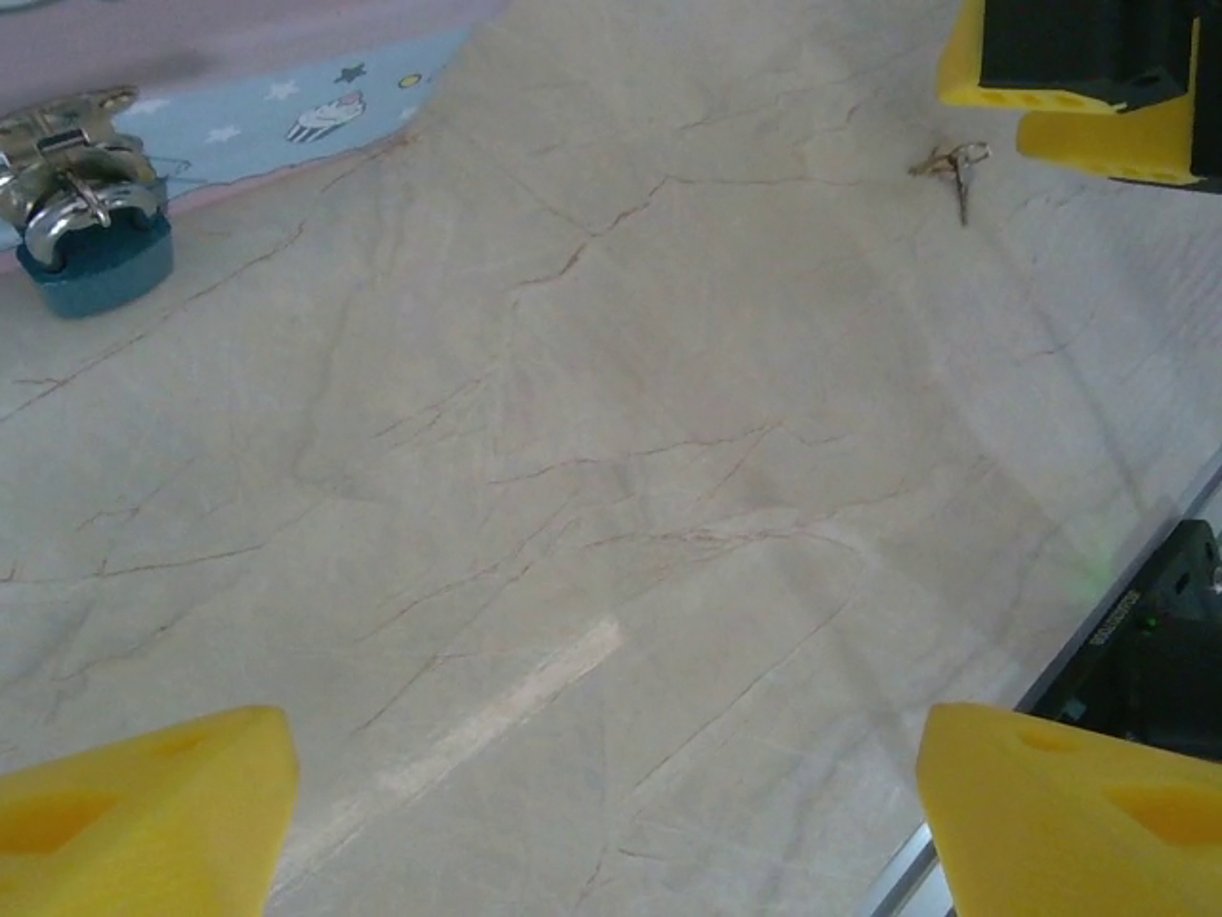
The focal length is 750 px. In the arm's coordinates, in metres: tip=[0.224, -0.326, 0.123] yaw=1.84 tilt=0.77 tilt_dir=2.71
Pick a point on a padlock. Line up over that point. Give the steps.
Padlock: pixel (83, 191)
Spot straight below the gripper: (375, 647)
Offset right in the picture ≈ -0.061 m
Offset up in the picture ≈ 0.080 m
Picture right, in the arm's axes = (cos(yaw), sin(yaw)) = (cos(1.84), sin(1.84)) = (-0.266, 0.964)
Picture up, in the arm's axes = (-sin(yaw), cos(yaw)) = (-0.964, -0.266)
Move = offset right × picture right + offset up × picture up = -0.061 × (-0.266, 0.964) + 0.080 × (-0.964, -0.266) = (-0.061, -0.080) m
Target = tip + move = (0.224, -0.326) + (-0.061, -0.080) = (0.163, -0.406) m
Distance to move = √((-0.061)² + (-0.080)²) = 0.101 m
Lined up already (within 0.02 m)? 0.101 ≥ 0.02, so no
